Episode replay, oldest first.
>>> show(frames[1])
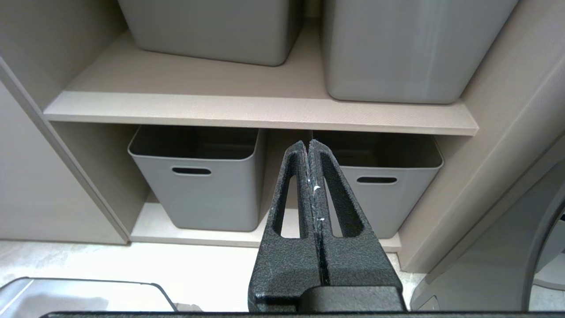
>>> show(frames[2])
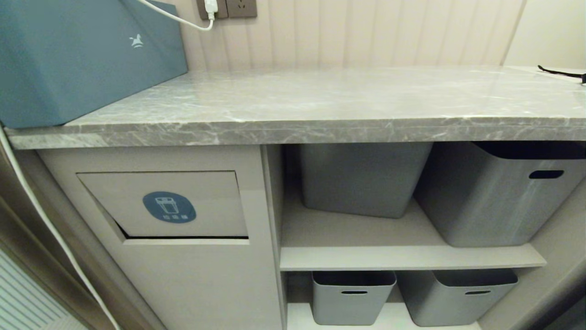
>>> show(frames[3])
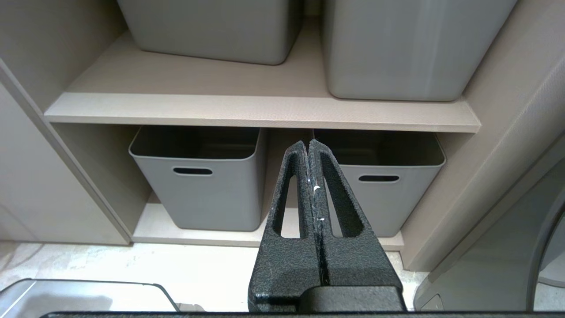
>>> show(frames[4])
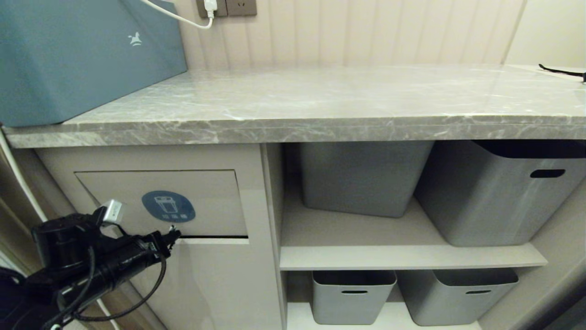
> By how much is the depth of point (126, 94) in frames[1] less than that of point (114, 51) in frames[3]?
100 mm
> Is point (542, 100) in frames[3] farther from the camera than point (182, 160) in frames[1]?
no
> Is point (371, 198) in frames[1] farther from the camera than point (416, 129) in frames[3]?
yes
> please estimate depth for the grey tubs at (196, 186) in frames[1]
577 mm
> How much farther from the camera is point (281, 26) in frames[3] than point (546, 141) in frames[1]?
113 mm
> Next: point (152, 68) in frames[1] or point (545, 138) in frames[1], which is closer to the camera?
point (545, 138) in frames[1]
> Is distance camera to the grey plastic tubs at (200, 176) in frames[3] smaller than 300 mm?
no
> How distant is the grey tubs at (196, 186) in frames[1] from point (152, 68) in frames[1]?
241 mm
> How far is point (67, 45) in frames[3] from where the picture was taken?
489 mm
